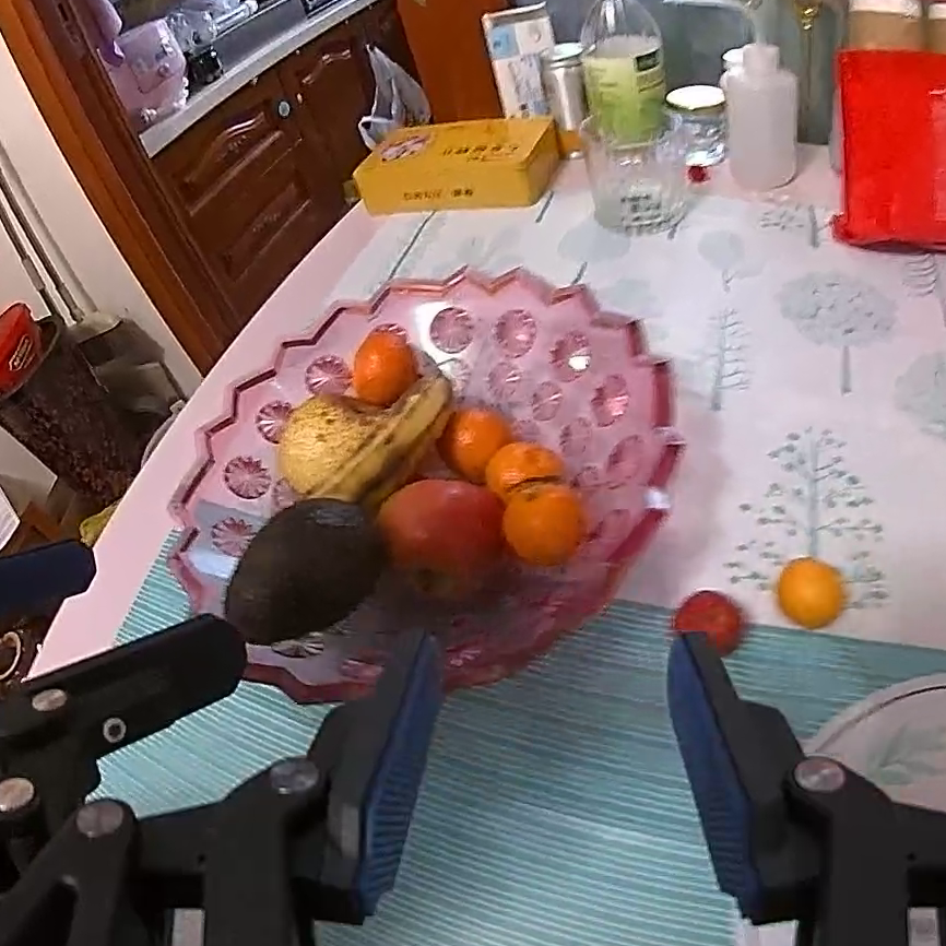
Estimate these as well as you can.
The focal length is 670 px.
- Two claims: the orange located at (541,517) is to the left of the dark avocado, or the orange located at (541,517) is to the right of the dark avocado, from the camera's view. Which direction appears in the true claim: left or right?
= right
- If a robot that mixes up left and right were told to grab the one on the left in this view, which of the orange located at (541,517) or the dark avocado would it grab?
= the orange
